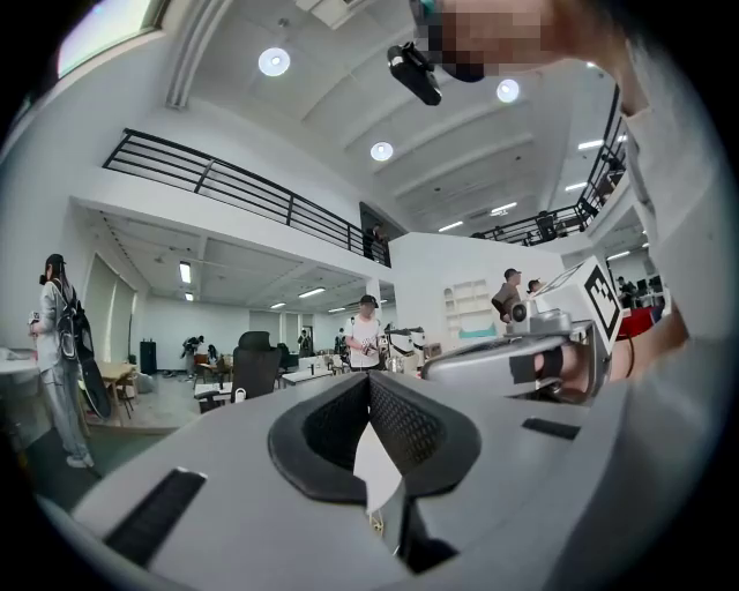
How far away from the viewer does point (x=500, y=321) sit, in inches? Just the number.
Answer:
108.8
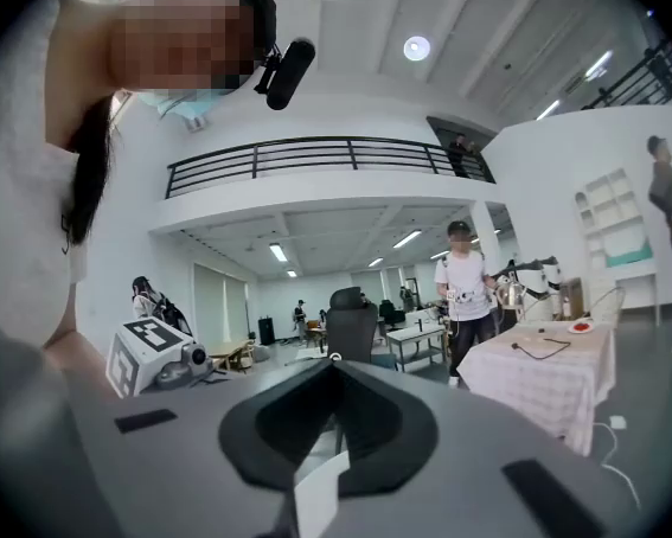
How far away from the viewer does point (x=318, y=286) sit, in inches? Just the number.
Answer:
226.7
